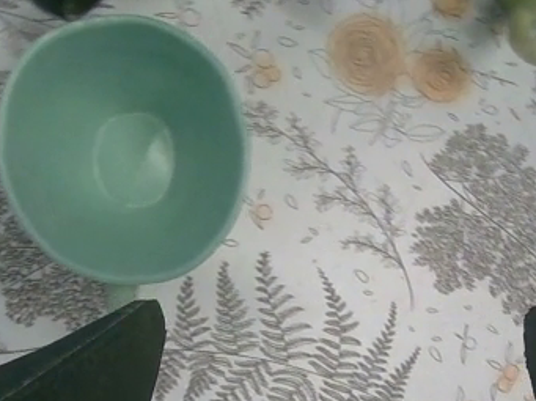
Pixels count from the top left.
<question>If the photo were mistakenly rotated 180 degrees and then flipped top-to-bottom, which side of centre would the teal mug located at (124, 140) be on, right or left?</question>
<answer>right</answer>
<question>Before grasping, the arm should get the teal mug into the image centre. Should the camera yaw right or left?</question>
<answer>left</answer>
